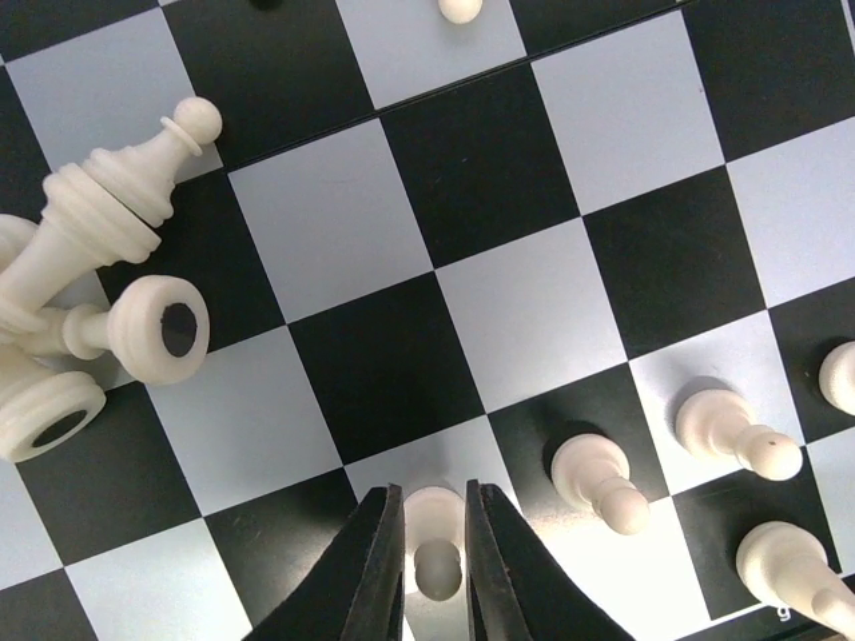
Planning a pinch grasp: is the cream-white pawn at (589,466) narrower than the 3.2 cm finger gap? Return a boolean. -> True
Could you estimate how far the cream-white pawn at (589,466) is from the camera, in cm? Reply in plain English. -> From the viewpoint of this photo, the cream-white pawn at (589,466) is 10.3 cm away.
